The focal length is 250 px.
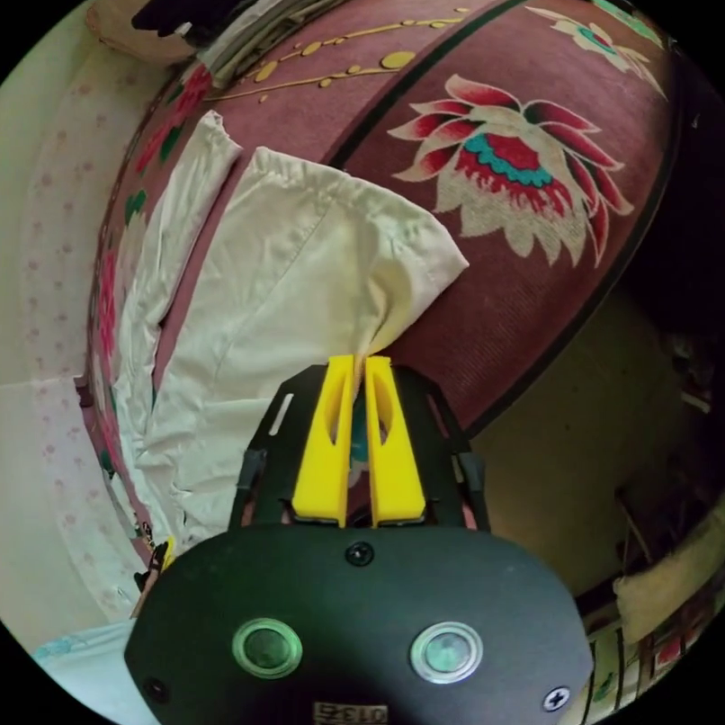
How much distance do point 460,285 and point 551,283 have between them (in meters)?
0.067

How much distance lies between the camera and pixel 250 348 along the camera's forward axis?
0.244 m

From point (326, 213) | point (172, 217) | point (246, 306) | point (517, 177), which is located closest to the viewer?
point (517, 177)

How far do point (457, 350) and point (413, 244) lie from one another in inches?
3.18

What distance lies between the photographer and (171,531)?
50.6cm

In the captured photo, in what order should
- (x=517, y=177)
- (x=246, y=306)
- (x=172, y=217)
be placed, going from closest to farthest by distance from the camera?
1. (x=517, y=177)
2. (x=246, y=306)
3. (x=172, y=217)

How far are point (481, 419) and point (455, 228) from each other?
5.77 inches

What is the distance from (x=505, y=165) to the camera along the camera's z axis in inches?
5.41

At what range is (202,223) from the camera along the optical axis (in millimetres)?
288

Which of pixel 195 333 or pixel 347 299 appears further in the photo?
pixel 195 333

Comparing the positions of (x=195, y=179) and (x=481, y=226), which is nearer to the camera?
(x=481, y=226)

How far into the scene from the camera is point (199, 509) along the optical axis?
348 millimetres

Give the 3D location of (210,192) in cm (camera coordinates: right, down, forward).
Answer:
(-20.5, -23.1, 26.3)

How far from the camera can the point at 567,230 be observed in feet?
0.425

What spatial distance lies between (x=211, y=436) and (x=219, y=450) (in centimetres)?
2.2

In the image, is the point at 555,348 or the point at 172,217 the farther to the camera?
the point at 172,217

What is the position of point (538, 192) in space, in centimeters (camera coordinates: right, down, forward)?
(12.8, -12.3, 13.2)

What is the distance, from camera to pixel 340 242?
0.634 feet

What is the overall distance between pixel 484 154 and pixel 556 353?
161 millimetres

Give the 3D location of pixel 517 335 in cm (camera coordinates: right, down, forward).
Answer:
(10.9, -1.9, 15.8)

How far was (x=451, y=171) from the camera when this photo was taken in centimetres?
15.6

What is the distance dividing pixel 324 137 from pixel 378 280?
0.180m

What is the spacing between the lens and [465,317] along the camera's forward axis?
17.1 cm
